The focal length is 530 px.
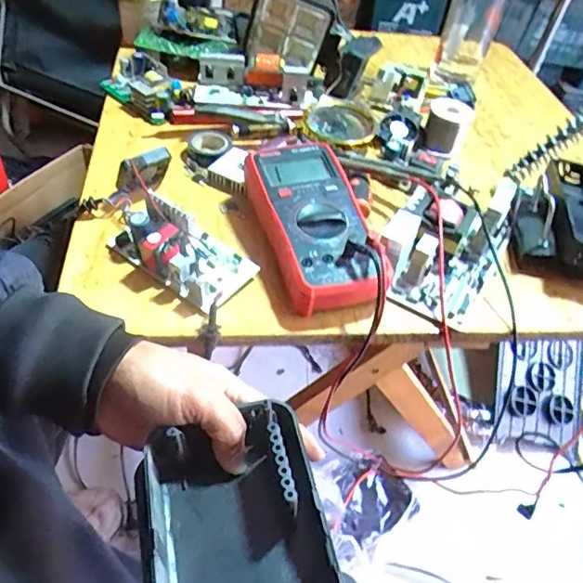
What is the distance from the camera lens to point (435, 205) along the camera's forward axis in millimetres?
496

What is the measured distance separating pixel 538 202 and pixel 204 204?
0.343 metres

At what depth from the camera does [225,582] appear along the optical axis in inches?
12.35

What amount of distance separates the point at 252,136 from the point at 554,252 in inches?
13.40

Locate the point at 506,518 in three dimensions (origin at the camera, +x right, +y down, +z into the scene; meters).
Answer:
(0.350, 0.370, 0.859)

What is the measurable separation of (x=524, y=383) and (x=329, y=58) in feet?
2.224

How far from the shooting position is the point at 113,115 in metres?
0.620

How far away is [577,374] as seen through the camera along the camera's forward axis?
3.421 feet

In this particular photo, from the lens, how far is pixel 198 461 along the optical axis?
1.141 feet

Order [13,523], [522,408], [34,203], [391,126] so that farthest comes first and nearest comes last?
[34,203]
[522,408]
[391,126]
[13,523]

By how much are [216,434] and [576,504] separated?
824mm

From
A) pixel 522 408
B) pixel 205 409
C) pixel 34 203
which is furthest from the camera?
pixel 34 203

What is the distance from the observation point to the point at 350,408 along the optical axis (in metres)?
1.031

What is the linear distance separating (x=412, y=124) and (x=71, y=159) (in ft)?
2.616

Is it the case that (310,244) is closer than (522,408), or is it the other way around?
(310,244)

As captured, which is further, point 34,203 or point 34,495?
point 34,203

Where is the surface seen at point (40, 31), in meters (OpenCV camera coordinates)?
(-0.530, -0.550, 1.112)

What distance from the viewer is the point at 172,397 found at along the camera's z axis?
32.9 centimetres

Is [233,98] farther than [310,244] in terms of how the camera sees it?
Yes

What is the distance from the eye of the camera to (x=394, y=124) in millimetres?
637

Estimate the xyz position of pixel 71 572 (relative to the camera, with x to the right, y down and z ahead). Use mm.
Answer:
(-171, 218, 410)

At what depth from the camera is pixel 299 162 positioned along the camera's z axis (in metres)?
0.512

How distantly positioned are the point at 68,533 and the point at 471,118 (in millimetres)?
590
